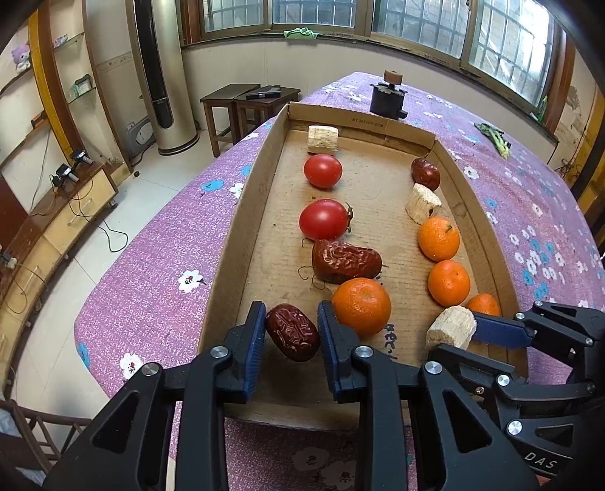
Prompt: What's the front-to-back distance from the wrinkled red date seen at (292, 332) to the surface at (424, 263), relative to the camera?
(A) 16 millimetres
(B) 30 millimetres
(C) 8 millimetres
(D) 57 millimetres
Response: (D) 57 millimetres

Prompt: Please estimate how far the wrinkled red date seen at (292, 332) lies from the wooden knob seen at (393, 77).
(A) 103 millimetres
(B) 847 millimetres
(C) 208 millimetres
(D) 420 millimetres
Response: (D) 420 millimetres

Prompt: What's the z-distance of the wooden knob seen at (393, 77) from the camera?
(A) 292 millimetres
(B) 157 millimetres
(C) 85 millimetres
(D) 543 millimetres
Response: (A) 292 millimetres

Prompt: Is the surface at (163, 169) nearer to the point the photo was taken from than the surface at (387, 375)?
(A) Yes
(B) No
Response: (B) No

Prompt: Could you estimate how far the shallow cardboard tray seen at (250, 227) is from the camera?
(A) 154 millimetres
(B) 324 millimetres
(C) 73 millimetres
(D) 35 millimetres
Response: (A) 154 millimetres

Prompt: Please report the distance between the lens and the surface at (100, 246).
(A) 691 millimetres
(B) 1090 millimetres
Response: (B) 1090 millimetres

